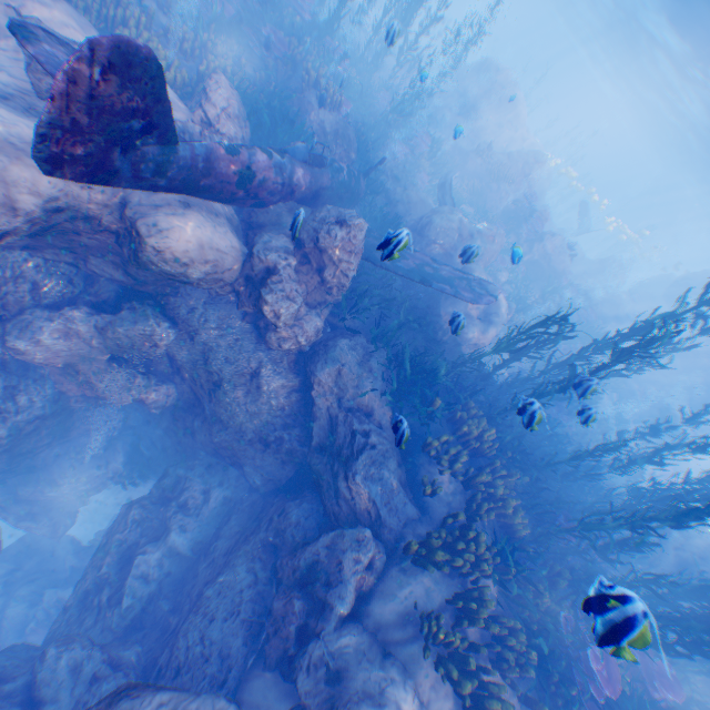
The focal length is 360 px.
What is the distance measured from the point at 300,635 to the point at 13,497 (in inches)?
448

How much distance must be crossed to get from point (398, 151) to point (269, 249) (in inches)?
546

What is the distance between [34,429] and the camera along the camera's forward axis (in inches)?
368

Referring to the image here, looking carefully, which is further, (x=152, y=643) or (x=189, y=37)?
(x=189, y=37)

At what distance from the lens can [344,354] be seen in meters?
9.20

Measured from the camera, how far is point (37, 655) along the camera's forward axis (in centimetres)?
788

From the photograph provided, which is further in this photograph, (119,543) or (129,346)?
(119,543)

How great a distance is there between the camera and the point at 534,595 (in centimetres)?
801

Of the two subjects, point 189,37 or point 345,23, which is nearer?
point 189,37

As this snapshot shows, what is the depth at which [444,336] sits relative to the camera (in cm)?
1224

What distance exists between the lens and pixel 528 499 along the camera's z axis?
32.1 feet

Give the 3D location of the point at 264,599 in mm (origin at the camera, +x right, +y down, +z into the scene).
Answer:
(-1984, 5367, 7789)

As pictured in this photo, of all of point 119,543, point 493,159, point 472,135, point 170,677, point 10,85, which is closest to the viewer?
point 10,85

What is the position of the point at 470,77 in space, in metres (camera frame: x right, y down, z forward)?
(8.85, -21.22, 27.11)

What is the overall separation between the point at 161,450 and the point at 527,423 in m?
12.2

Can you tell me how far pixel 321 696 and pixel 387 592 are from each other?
1.88 metres

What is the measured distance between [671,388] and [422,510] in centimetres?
2469

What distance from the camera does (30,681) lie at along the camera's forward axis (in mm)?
6926

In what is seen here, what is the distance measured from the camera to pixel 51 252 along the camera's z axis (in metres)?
7.36

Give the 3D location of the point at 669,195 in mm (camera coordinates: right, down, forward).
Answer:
(43660, -22100, 49281)

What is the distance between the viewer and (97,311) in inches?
315

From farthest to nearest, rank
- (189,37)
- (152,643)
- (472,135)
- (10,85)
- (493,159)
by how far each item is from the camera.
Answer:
(472,135) > (493,159) > (189,37) > (152,643) > (10,85)

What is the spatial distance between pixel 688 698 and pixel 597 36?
53104 mm
